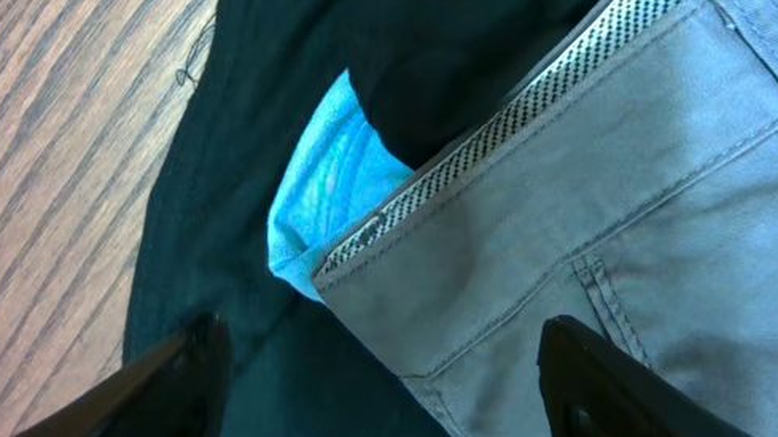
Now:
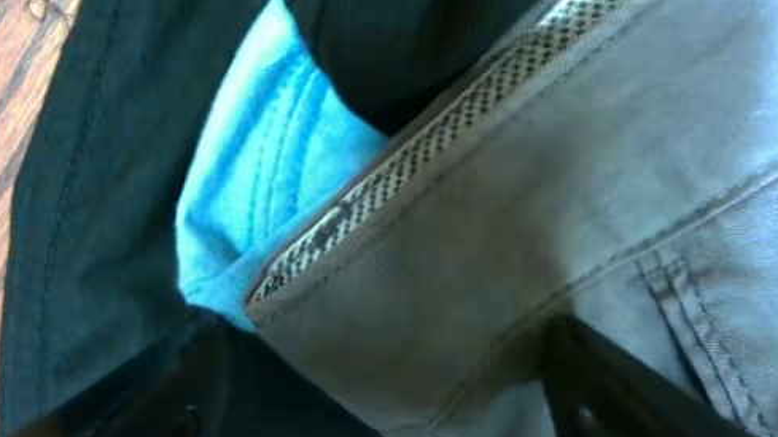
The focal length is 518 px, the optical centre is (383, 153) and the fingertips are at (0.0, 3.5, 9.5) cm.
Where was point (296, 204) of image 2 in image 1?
[348, 213]
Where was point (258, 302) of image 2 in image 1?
[321, 277]
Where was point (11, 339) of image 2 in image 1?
[138, 304]
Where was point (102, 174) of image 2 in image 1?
[215, 188]
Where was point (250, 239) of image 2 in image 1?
[316, 236]
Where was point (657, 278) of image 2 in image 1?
[585, 274]
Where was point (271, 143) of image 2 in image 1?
[332, 172]
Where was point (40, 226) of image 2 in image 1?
[168, 224]
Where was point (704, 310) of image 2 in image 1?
[614, 295]
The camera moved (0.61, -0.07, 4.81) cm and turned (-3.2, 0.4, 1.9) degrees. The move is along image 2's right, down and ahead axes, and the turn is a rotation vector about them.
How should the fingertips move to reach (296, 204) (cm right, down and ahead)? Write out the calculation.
Match in image 1: (348, 213)
Lens distortion: small
With the camera's turn undone = (348, 213) rotated by (3.2, -0.4, -1.9) degrees = (346, 185)
Disparity in x = 346 − 296 = 50 px
Pixels from centre = 346 − 383 = -37 px
Depth = (focal length × move right − pixels from centre × move ahead) ÷ disparity = (518 × 0.61 − (-37) × 4.81) ÷ 50 = (315.98 − (-177.97)) ÷ 50 = 493.95 ÷ 50 = 9.9 cm
Right of the camera = (x − centre x) × depth ÷ focal length = (296 − 383) × 9.9 ÷ 518 = -1.7 cm
Down from the camera = (y − centre y) × depth ÷ focal length = (204 − 153) × 9.9 ÷ 518 = 1.0 cm
Offset = (right, down, depth) − fingertips = (-1.7, 1.0, 9.9) − (0.0, 3.5, 9.5) = (-1.7, -2.5, 0.4) cm
Between the fingers? no
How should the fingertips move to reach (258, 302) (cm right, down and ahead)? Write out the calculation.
Match in image 1: (321, 277)
Lens distortion: small
With the camera's turn undone = (321, 277) rotated by (3.2, -0.4, -1.9) degrees = (322, 249)
Disparity in x = 322 − 258 = 64 px
Pixels from centre = 322 − 383 = -61 px
Depth = (focal length × move right − pixels from centre × move ahead) ÷ disparity = (518 × 0.61 − (-61) × 4.81) ÷ 64 = (315.98 − (-293.41)) ÷ 64 = 609.39 ÷ 64 = 9.5 cm
Right of the camera = (x − centre x) × depth ÷ focal length = (258 − 383) × 9.5 ÷ 518 = -2.3 cm
Down from the camera = (y − centre y) × depth ÷ focal length = (302 − 153) × 9.5 ÷ 518 = 2.7 cm
Offset = (right, down, depth) − fingertips = (-2.3, 2.7, 9.5) − (0.0, 3.5, 9.5) = (-2.3, -0.8, 0.0) cm
Between the fingers? maybe
